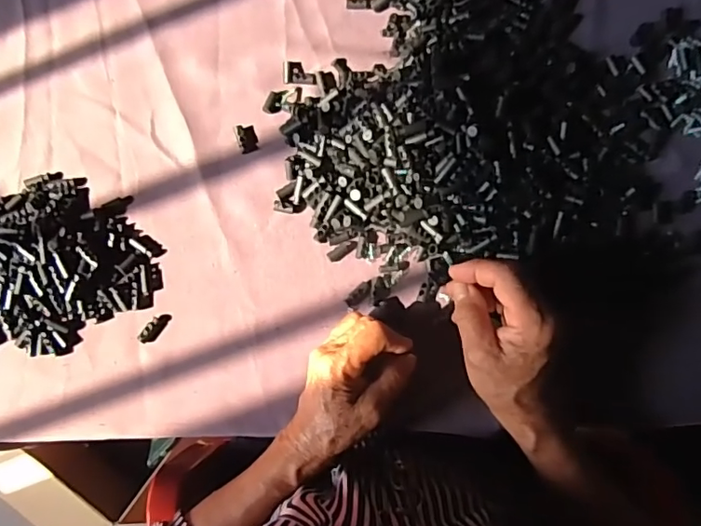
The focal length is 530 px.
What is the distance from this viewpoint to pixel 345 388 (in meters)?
0.37

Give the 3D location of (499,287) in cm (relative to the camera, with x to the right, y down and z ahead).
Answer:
(9.9, 1.7, 36.9)

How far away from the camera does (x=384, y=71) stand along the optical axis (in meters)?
0.48

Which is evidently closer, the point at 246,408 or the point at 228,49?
the point at 246,408

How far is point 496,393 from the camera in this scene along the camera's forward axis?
1.221ft

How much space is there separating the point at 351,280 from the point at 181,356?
0.16m

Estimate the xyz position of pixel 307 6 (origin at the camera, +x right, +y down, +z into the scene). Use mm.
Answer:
(-41, -232, 500)

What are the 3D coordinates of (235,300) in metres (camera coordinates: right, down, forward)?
(-0.100, 0.033, 0.452)

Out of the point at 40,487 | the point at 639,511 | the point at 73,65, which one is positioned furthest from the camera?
the point at 40,487

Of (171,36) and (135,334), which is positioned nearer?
(135,334)

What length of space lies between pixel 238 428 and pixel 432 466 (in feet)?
0.53

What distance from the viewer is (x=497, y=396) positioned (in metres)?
0.37

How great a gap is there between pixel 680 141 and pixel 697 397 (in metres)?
0.21

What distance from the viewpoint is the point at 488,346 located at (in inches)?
14.56

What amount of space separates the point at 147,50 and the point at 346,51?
18.5 cm

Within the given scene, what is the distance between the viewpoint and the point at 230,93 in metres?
0.48

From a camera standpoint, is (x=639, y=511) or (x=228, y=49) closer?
(x=639, y=511)

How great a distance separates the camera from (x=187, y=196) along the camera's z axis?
468mm

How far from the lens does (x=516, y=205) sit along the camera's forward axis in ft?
1.45

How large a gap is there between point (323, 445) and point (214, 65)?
0.35 meters

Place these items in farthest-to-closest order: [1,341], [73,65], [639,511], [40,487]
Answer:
1. [40,487]
2. [73,65]
3. [1,341]
4. [639,511]

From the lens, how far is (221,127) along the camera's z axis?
1.574 ft

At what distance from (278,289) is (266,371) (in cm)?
7.1
